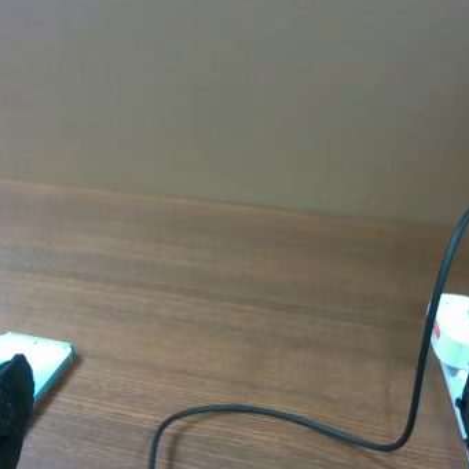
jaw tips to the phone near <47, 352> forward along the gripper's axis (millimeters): 199
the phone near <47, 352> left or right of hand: left
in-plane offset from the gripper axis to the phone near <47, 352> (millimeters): left: 158 / down: 167
